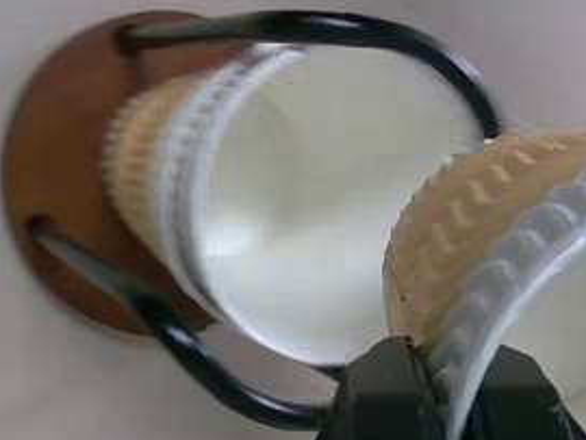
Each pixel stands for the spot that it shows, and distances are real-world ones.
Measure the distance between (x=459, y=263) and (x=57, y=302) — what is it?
211 millimetres

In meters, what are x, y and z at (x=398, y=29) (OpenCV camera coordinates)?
(0.023, -0.041, 0.187)

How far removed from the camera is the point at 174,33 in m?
0.246

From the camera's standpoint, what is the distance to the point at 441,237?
0.335 ft

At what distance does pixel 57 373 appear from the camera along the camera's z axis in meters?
0.283

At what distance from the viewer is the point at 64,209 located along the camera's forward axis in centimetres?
27.2

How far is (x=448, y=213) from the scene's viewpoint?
0.107 meters

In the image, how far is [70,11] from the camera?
26.9cm

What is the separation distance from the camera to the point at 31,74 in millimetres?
266

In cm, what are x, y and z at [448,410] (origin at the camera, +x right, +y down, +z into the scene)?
(1.4, 1.7, 7.6)

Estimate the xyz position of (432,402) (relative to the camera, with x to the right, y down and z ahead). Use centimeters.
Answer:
(1.3, 1.6, 7.6)

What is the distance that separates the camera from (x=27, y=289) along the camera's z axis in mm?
275

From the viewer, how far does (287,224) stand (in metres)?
0.304
